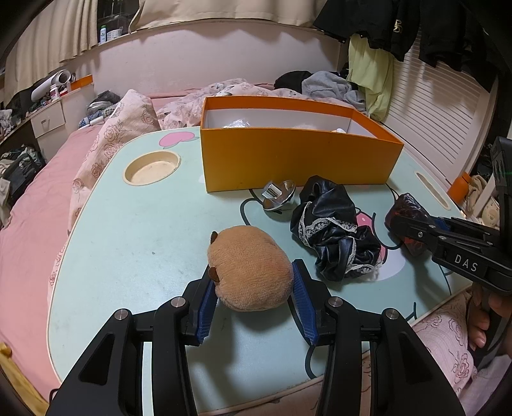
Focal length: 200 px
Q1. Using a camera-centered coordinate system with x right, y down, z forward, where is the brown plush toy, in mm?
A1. [-2, 28, 92]

